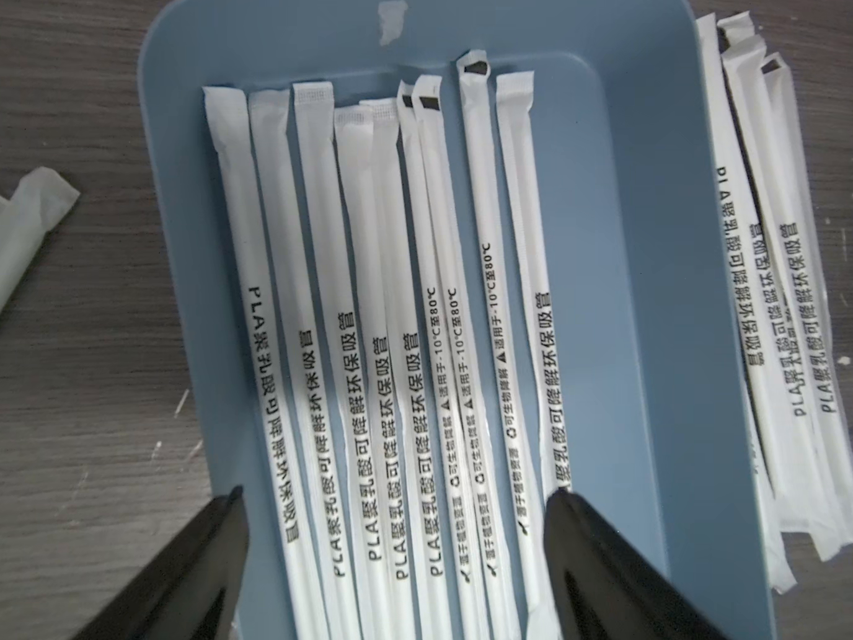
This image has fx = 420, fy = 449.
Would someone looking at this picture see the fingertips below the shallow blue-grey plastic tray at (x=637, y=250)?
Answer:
Yes.
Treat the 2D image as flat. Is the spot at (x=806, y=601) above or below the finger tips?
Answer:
Below.
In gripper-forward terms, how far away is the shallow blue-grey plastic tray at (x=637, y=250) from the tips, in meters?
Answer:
About 0.105 m.
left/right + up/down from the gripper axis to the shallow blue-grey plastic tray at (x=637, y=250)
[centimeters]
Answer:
11.0 cm to the right, 2.1 cm up.
